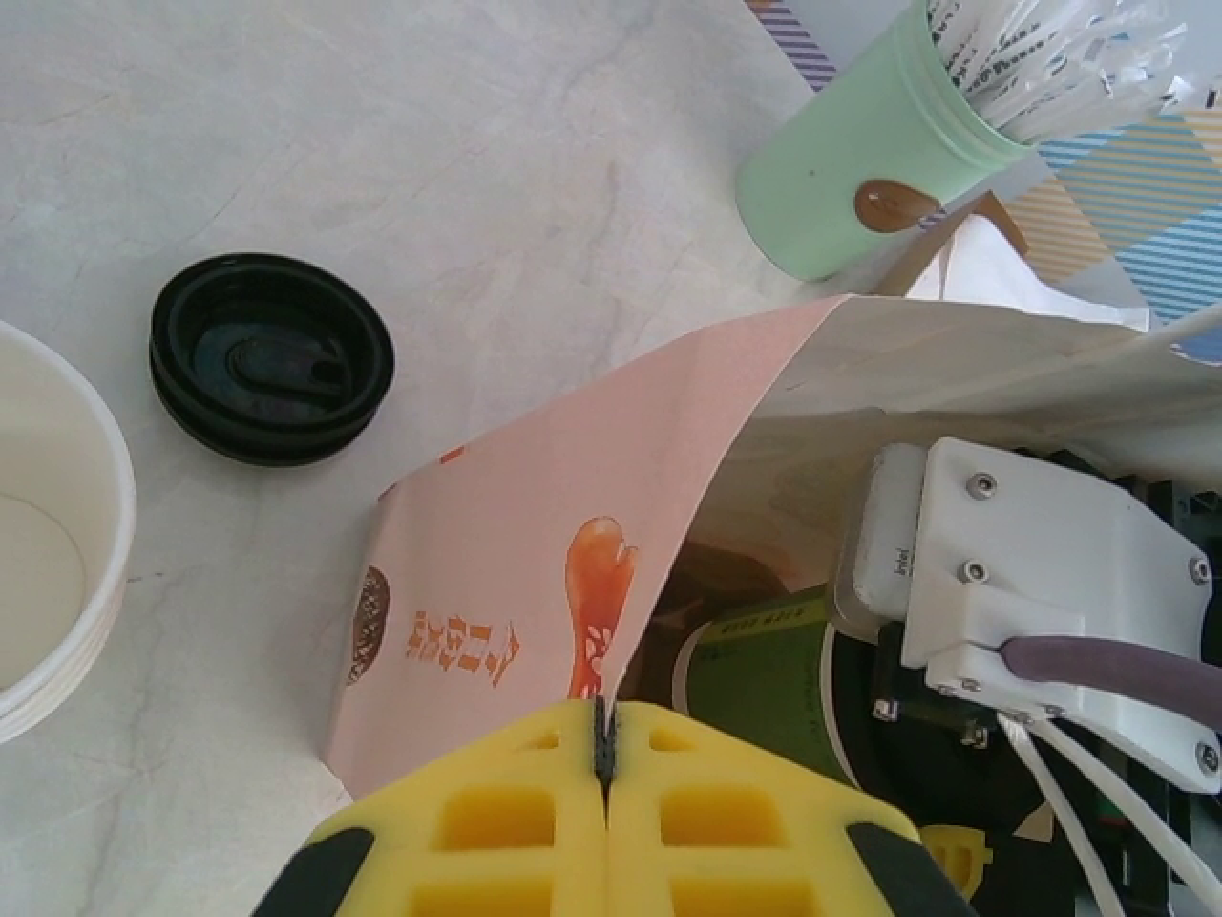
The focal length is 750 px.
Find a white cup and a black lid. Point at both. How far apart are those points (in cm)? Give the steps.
White cup: pixel (65, 463), depth ≈ 17.8 cm
Black lid: pixel (270, 354), depth ≈ 30.8 cm
Difference in the image plane ≈ 4.5 cm
Depth difference = 30.8 - 17.8 = 13.0 cm
Total distance = √(difference in the image plane² + depth difference²) = √(4.5² + 13.0²) = 13.8 cm
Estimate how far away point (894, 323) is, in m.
0.16
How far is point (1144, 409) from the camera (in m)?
0.17
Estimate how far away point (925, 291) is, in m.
0.53
